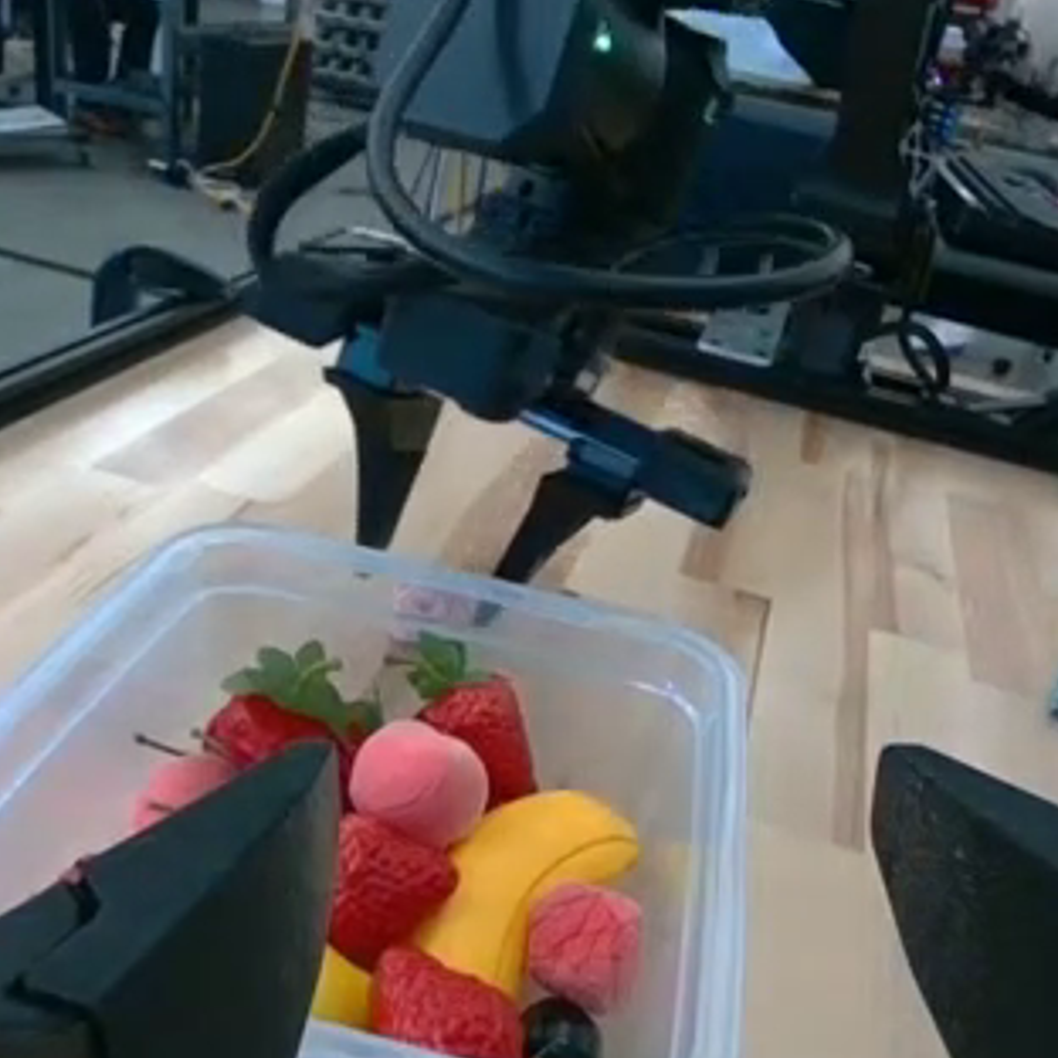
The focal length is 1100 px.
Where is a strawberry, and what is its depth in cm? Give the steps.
Position in the image: (445, 1012)
Opposite edges: (374, 985), (520, 1027)
Size in the image = √((520 - 374)² + (1027 - 985)²) = 152 px
True size ≈ 3.5 cm
Depth = focal length × true size / size in the image = 1100 × 3.5 / 152 = 25.3 cm
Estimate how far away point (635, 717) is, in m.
0.36
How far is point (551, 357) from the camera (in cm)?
31.8
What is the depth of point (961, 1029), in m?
0.09
